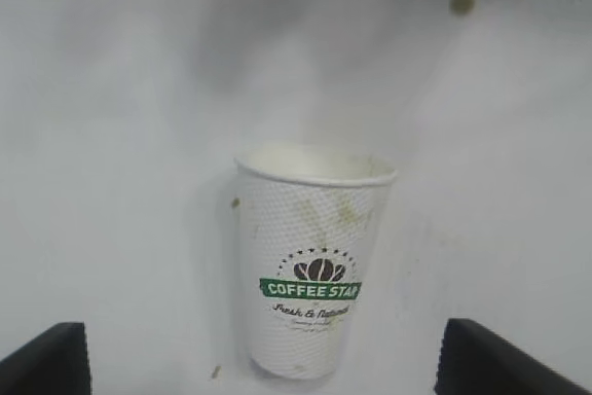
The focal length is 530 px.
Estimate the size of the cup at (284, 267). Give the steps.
Physical size ≈ 12.5 cm
Opposite edges: (256, 362), (321, 149)
Apparent size = √((321 - 256)² + (362 - 149)²) = 223 px
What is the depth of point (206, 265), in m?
0.341
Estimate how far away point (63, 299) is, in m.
0.370
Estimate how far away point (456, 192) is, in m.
0.292
